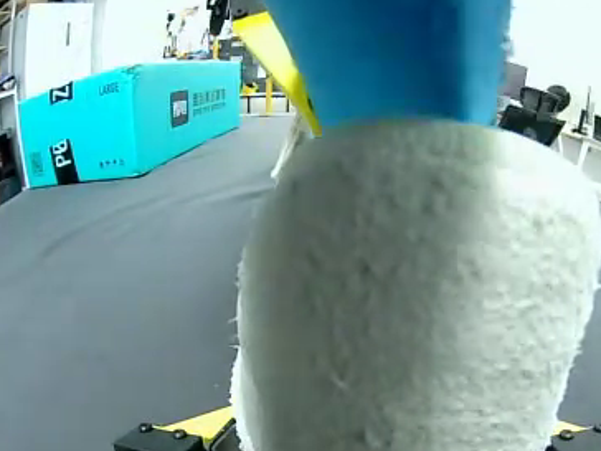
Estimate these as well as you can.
**Please tell me the depth of point x=240, y=9 as seen from the camera. Use inches. Round it.**
roughly 4 inches

**Which of point x=582, y=83 and point x=208, y=149 is at the greater distance from the camera?**
point x=582, y=83

**distance from camera to point x=545, y=109 (inches)? Round it.**
roughly 68 inches

**Find the distance between point x=588, y=101 and the camera. Use inches. Round it.**
roughly 87 inches

**Which is further into the scene, point x=127, y=296 or point x=156, y=362?**
point x=127, y=296

**Quick check: how far is point x=582, y=83 from point x=588, y=101 (inches)? Round it.**
roughly 14 inches

